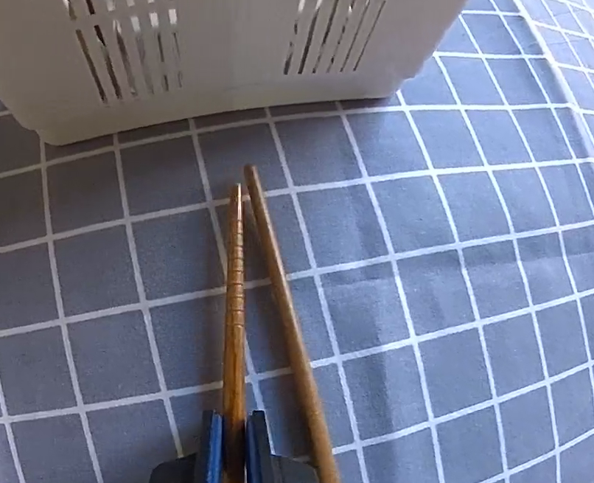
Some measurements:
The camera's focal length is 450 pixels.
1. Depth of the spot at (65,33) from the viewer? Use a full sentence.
The spot at (65,33) has a depth from the camera of 3.5 inches.
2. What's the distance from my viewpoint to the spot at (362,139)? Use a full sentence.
The camera is separated from the spot at (362,139) by 6.2 inches.
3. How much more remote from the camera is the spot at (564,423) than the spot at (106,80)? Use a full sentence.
Seen from the camera, the spot at (564,423) lies further off than the spot at (106,80) by about 1.2 inches.
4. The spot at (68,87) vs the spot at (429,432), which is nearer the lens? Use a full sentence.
In the comparison between the spot at (68,87) and the spot at (429,432), the closer to the camera is the spot at (68,87).
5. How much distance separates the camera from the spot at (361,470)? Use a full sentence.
Seen from the camera, the spot at (361,470) lies at a depth of 4.9 inches.
